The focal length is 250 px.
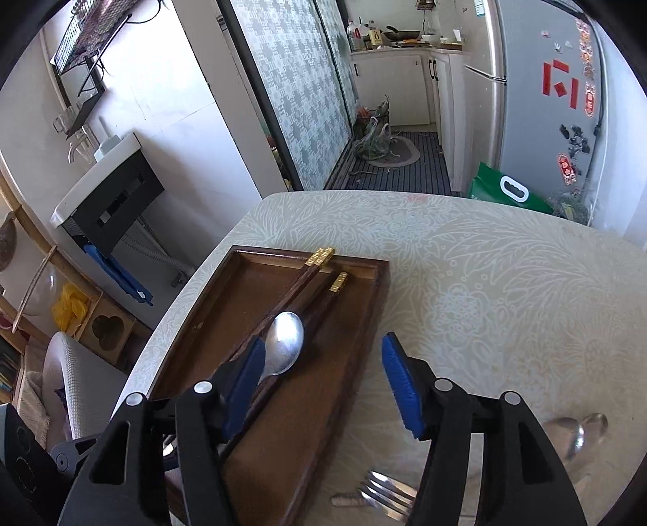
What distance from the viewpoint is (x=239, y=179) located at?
60.1cm

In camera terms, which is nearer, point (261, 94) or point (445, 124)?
point (261, 94)

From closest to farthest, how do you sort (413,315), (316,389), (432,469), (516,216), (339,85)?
(432,469) < (316,389) < (413,315) < (516,216) < (339,85)

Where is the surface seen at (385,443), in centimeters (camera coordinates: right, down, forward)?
(4.3, 11.8, 13.9)

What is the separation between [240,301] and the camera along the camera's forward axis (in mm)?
241

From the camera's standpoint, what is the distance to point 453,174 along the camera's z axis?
3.377ft

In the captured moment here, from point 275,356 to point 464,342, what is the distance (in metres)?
0.15

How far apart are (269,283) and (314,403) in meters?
0.13

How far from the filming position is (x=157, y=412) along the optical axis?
0.06m

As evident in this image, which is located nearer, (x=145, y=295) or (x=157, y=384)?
(x=157, y=384)

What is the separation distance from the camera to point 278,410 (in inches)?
6.51

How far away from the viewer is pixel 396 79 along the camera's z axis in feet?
4.43

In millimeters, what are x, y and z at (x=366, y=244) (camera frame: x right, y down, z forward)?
(46, -30, 259)

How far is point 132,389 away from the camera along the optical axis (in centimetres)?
21.1

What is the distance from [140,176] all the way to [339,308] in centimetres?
82.6

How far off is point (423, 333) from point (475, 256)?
0.10m

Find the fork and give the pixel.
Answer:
(388,492)

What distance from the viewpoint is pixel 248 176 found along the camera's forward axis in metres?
0.59
